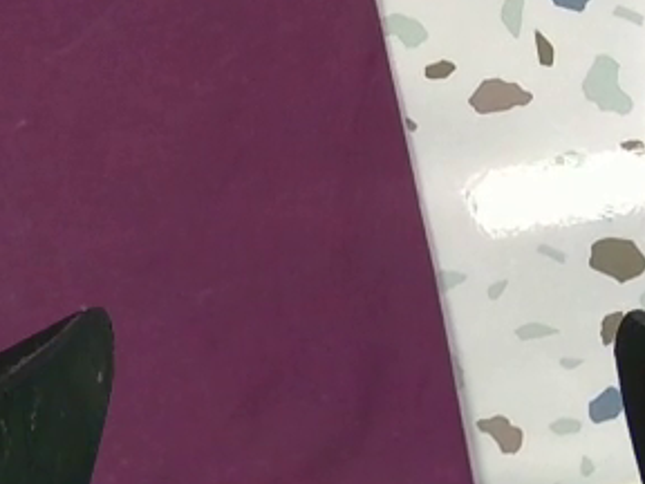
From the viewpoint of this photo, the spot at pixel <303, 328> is 328 mm away.
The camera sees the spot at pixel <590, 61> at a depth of 294 mm.
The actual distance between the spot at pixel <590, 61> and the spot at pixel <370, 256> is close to 102 mm.
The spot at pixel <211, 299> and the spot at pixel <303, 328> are 35 mm apart.
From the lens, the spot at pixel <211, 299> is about 327 mm away.
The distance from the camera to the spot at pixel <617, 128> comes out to 299 mm.
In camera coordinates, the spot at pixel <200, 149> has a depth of 312 mm.
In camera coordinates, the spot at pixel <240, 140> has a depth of 310 mm.
